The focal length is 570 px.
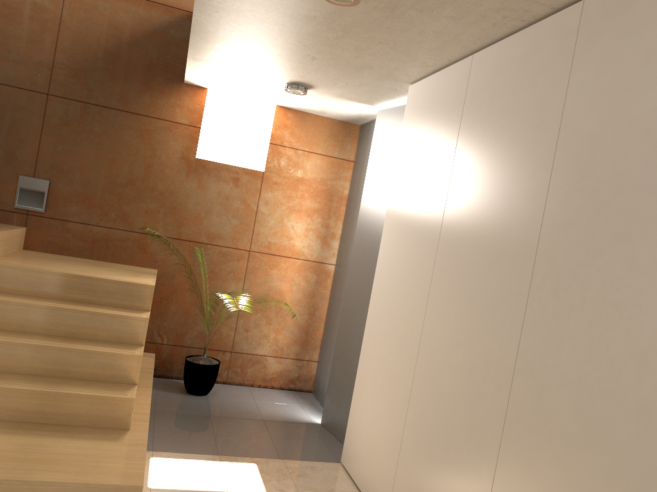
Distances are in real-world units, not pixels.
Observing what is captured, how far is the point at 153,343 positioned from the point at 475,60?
11.5ft

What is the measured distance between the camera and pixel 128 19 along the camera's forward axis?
465 cm

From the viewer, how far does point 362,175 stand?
16.2 ft

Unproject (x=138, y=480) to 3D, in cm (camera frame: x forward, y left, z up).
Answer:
(262, 88, -108)

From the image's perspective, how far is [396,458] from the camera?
2.94 m

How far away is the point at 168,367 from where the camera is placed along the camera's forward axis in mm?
4928

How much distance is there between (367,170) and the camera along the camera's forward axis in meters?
4.43

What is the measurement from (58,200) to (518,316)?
3848 mm

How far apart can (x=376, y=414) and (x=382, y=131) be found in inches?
83.5

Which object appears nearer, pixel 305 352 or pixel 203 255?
pixel 203 255

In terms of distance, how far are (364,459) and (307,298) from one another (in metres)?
2.07

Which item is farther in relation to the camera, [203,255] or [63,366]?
[203,255]

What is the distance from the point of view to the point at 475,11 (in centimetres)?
242

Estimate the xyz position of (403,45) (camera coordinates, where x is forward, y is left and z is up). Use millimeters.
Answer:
(2975, -394, 1052)

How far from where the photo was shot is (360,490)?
3352 mm

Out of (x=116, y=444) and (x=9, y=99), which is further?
(x=9, y=99)

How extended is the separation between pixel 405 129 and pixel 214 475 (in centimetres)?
235

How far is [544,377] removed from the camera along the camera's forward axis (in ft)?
6.48

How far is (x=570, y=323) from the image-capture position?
6.23 feet

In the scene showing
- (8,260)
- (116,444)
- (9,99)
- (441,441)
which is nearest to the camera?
(441,441)

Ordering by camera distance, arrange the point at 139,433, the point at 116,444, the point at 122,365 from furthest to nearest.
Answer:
1. the point at 122,365
2. the point at 139,433
3. the point at 116,444

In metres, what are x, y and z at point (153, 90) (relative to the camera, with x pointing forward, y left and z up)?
(4.74, 1.46, 1.30)

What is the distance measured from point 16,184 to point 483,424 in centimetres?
401
